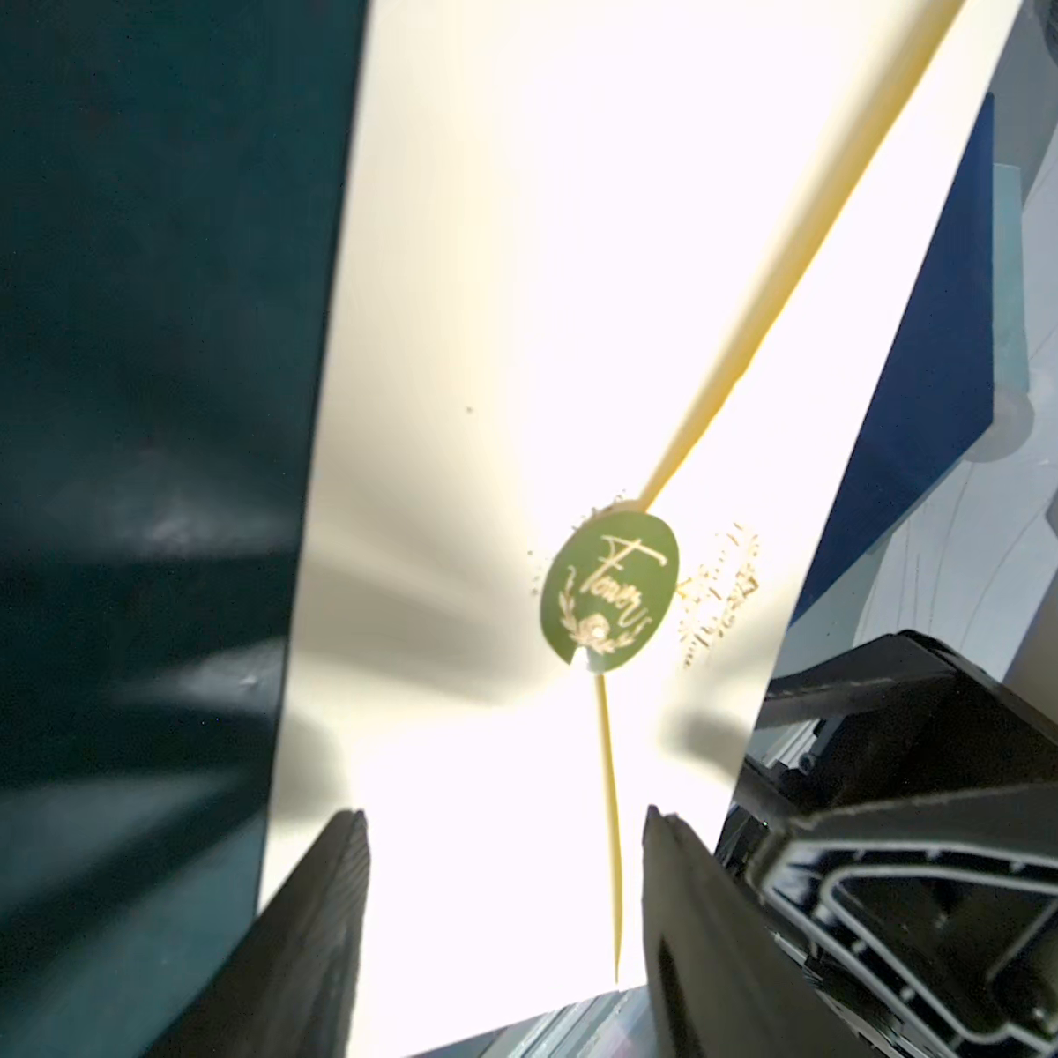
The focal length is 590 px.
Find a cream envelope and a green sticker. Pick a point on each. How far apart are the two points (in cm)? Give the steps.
Cream envelope: at (646, 192), depth: about 8.5 cm
Green sticker: at (611, 578), depth: about 11.2 cm
Difference across the image: about 5.5 cm
Depth difference = 11.2 - 8.5 = 2.7 cm
Straight-line distance = sqrt(difference across the image^2 + depth difference^2) = sqrt(5.5^2 + 2.7^2) = 6.1 cm
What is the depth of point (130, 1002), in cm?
9.0
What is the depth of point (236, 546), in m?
0.078
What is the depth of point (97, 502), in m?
0.064
